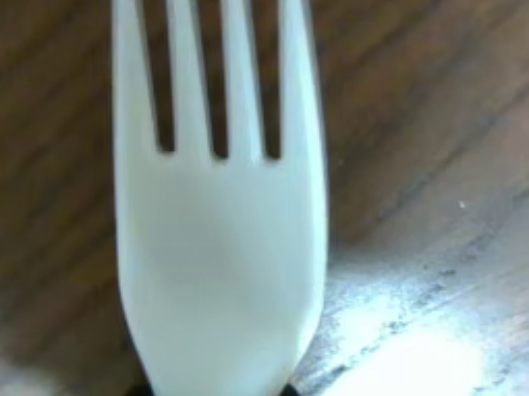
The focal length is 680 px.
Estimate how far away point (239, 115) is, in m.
0.080
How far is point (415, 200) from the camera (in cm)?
8.5
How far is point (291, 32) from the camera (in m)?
0.078
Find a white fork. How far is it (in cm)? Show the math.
Pixel: (220, 216)
Edge pixels: (118, 259), (323, 255)
Size in the image = sqrt((323 - 118)^2 + (259 - 255)^2) = 205 px
True size ≈ 2.6 cm
Distance from the camera = focal length * true size / size in the image = 680 * 2.6 / 205 = 8.6 cm
